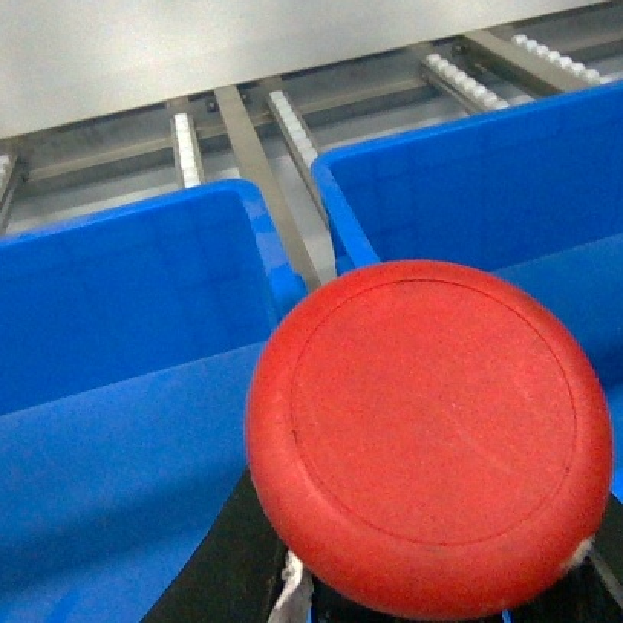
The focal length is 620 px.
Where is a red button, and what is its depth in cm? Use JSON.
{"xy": [430, 441], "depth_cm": 6.1}
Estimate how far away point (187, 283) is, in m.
0.481
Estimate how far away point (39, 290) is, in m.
0.453
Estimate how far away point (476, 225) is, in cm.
53.3
